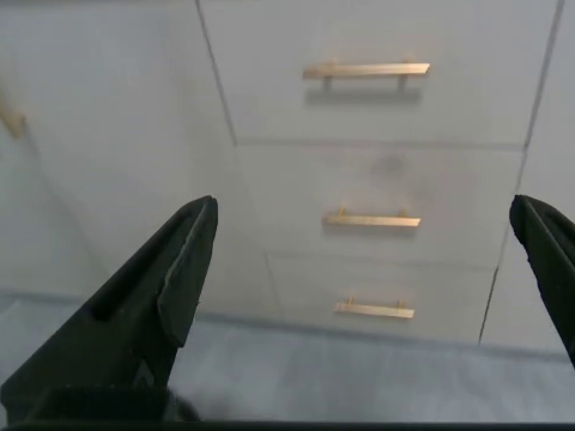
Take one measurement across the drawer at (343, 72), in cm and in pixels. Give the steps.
Real span ≈ 40.4 cm
Edge pixels: (219, 72), (539, 72)
Span in the image = 539 - 219 = 320 px
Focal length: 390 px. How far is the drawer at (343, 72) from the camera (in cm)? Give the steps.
Depth = focal length · real span / span in the image = 390 · 40.4 / 320 = 49.2 cm
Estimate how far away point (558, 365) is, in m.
0.82
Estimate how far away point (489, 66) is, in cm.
47.0
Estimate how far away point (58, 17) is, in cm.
51.5
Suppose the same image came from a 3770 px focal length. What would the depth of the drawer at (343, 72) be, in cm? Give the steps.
Depth = focal length · real span / span in the image = 3770 · 40.4 / 320 = 476.0 cm
